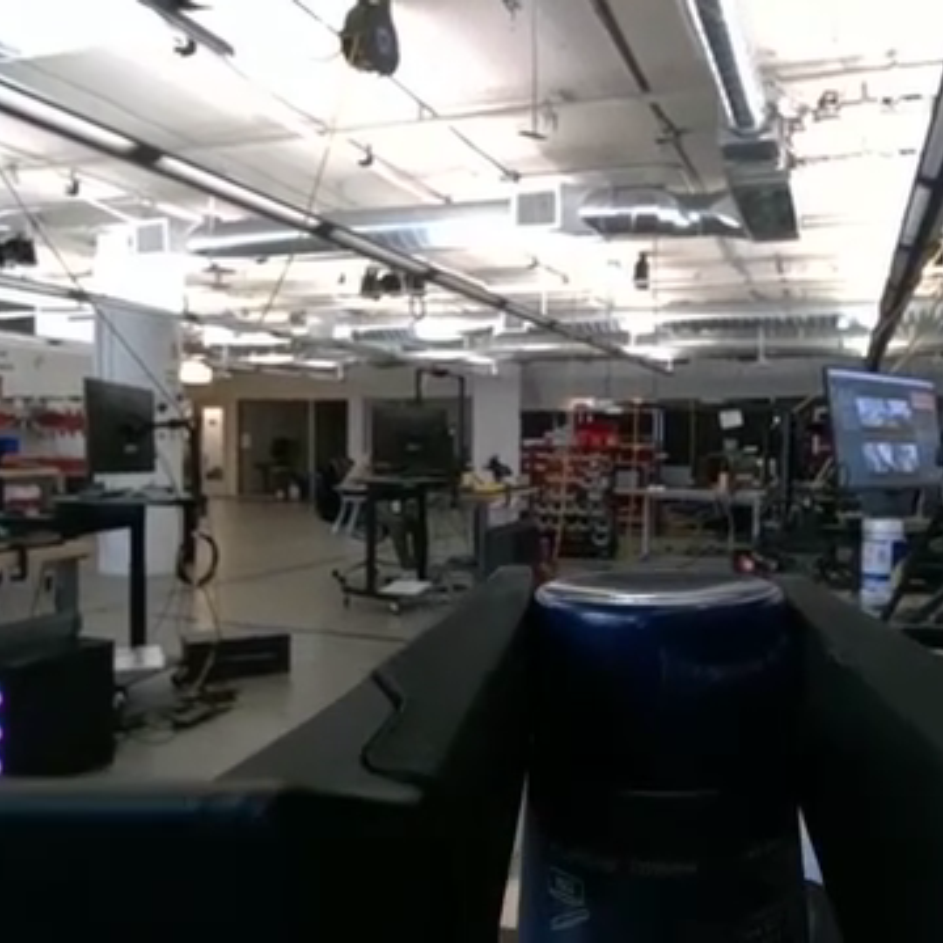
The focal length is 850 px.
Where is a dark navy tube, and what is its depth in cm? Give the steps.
Pixel: (656, 747)
Edge pixels: (533, 757), (792, 757)
Span in pixels = 792 - 533 = 259 px
Actual span ~ 2.7 cm
Depth = focal length * actual span / span in pixels = 850 * 2.7 / 259 = 8.9 cm
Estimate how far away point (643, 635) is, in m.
0.085
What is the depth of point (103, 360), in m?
5.541
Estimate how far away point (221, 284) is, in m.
6.004
